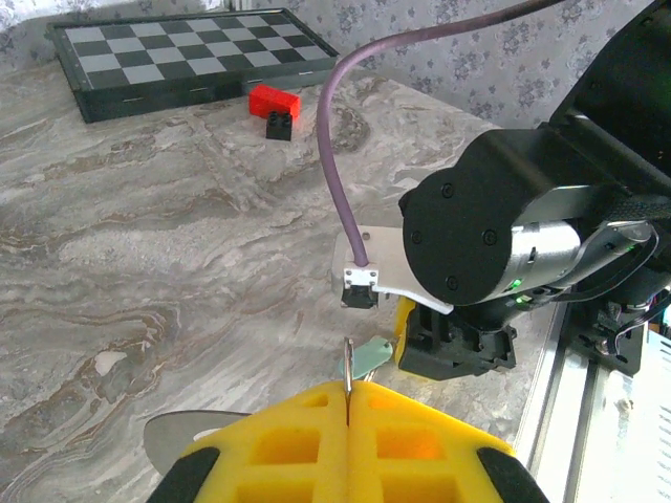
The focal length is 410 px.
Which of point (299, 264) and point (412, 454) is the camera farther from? Point (299, 264)
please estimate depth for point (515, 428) Roughly 32 cm
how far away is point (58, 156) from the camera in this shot Roughly 44 cm
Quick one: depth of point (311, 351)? Roughly 34 cm
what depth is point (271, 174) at Roughly 47 cm
